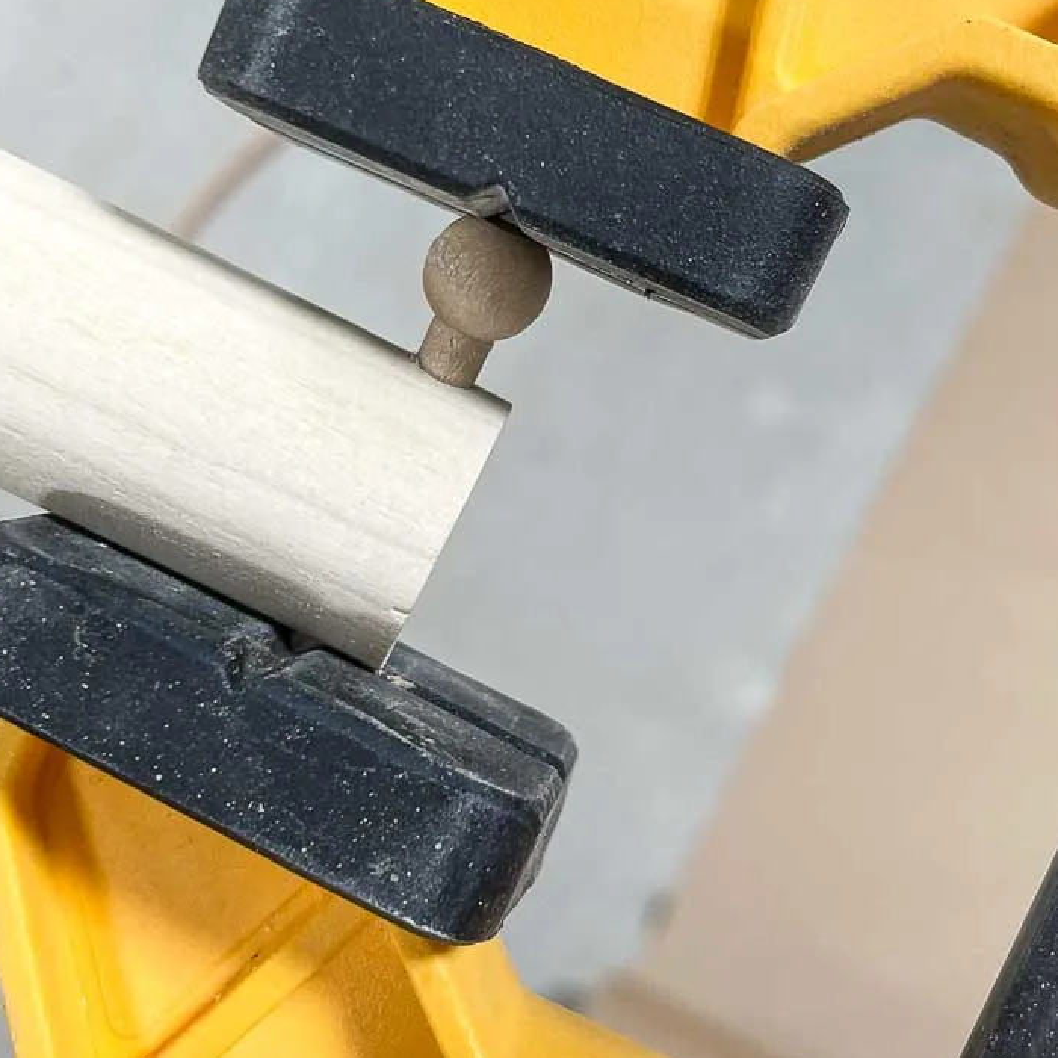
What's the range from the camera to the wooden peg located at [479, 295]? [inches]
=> 8.1 in
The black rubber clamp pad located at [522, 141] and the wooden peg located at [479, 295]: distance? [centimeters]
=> 2.5 cm
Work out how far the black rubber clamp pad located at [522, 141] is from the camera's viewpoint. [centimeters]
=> 18.7 cm
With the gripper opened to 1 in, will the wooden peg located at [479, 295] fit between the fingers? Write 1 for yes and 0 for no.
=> 1
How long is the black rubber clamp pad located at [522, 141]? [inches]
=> 2.5 in
